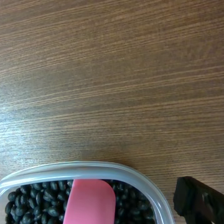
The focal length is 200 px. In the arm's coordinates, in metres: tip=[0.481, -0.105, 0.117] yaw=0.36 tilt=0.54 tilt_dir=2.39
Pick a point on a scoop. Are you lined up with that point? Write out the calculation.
Scoop: at (86, 199)
Where the gripper would land: (104, 162)
Gap right in the image ≈ -0.012 m
Gap up in the image ≈ -0.027 m
Image right, in the arm's axes = (cos(yaw), sin(yaw)) = (cos(0.36), sin(0.36)) = (0.936, 0.352)
Image up, in the arm's axes = (-sin(yaw), cos(yaw)) = (-0.352, 0.936)
Move = gap right × image right + gap up × image up = -0.012 × (0.936, 0.352) + (-0.027) × (-0.352, 0.936) = (-0.002, -0.029) m
Goal = tip + move = (0.481, -0.105) + (-0.002, -0.029) = (0.479, -0.134) m
Length of the move = √((-0.002)² + (-0.029)²) = 0.029 m
Lined up (within 0.02 m)? 0.029 ≥ 0.02, so no
